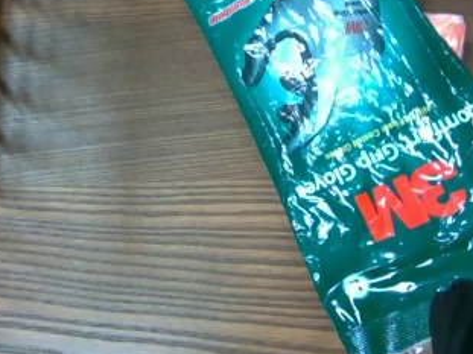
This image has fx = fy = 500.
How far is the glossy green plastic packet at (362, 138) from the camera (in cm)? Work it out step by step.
Actual span ≈ 12.9 cm
Edge pixels: (277, 192), (469, 72)
Span in pixels = sqrt((469 - 277)^2 + (192 - 72)^2) = 226 px
Depth = focal length * actual span / span in pixels = 500 * 12.9 / 226 = 28.5 cm
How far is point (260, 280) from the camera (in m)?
0.319
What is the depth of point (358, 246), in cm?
28.7
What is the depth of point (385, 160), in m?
0.282
